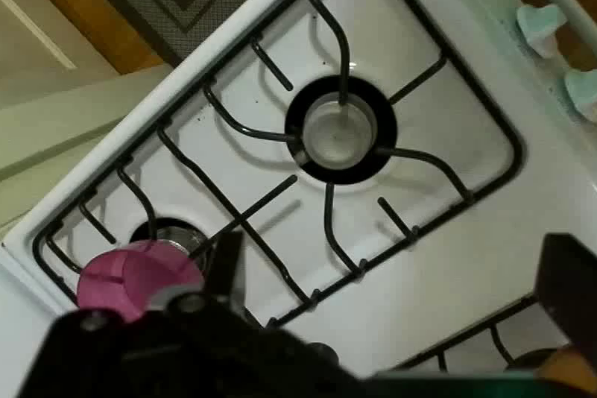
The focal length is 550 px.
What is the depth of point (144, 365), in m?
0.111
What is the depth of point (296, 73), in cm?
45.6
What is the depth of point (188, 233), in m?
0.532
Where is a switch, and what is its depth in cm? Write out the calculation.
Position in the image: (539, 19)
Edges: (540, 8), (542, 57)
Size in pixels = √((542 − 540)² + (57 − 8)²) = 49 px
Actual size ≈ 3.7 cm
Depth = focal length × actual size / size in pixels = 550 × 3.7 / 49 = 41.5 cm
